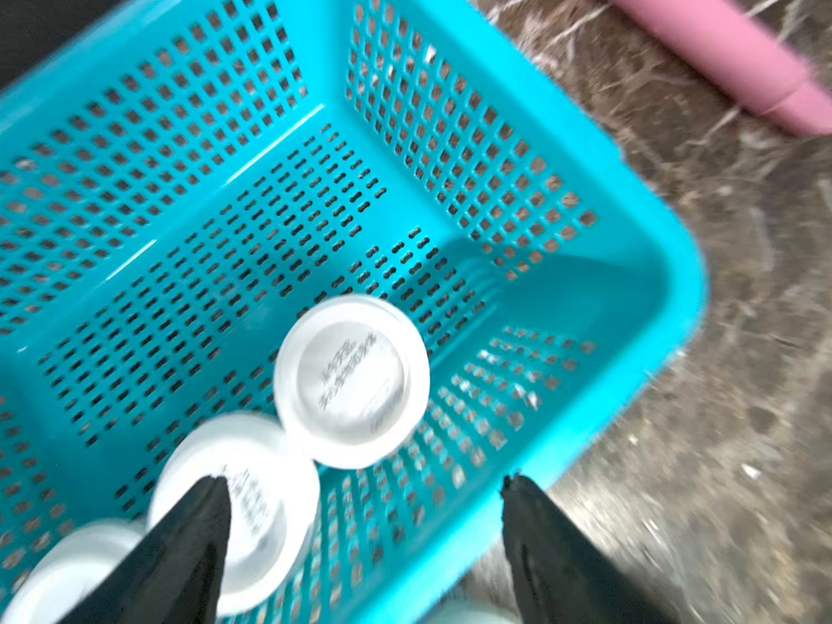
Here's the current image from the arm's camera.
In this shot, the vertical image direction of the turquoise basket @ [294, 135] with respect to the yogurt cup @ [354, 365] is up.
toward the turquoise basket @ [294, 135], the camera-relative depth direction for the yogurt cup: farther
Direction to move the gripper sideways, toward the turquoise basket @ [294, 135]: left.
